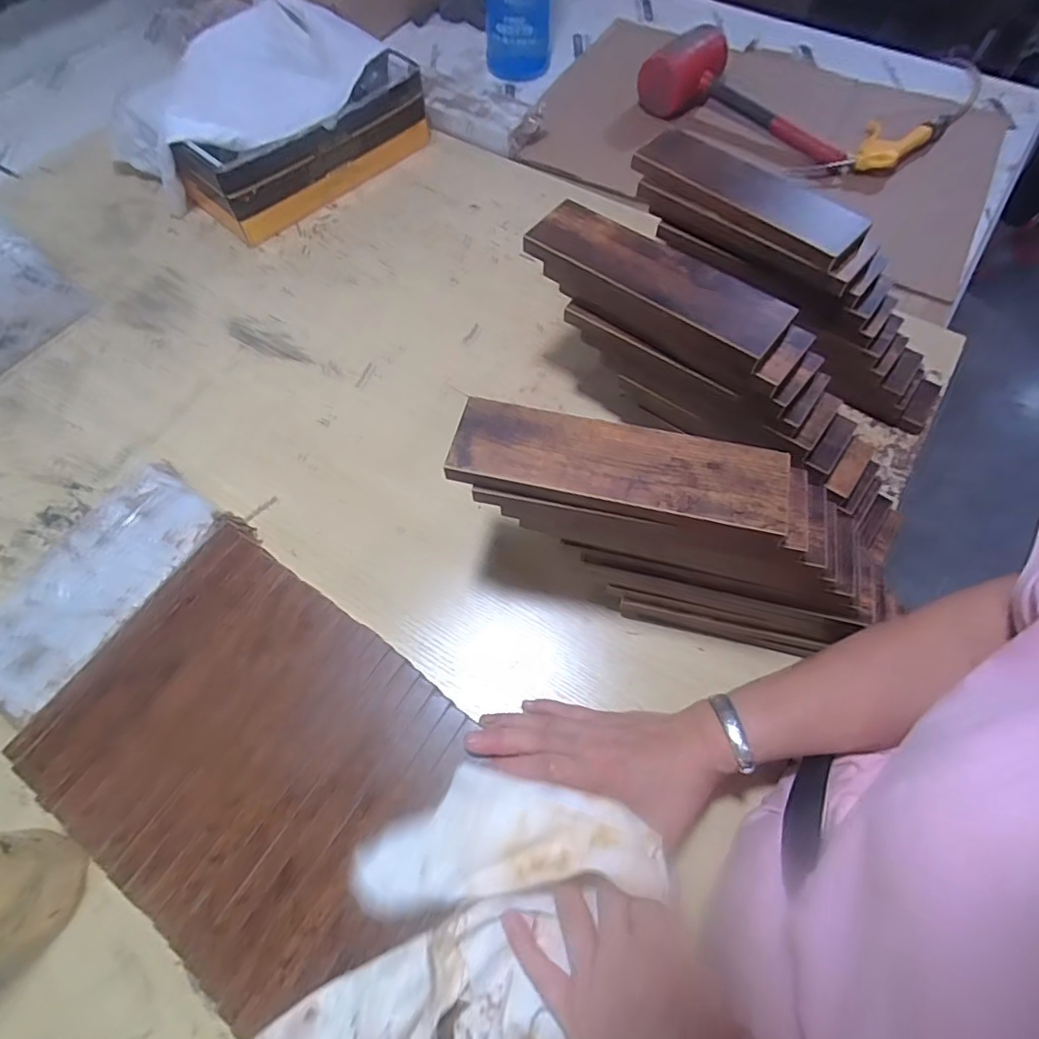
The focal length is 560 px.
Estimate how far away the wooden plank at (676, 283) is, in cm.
44.0
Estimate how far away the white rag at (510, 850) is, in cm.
34.4
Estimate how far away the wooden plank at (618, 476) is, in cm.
36.2
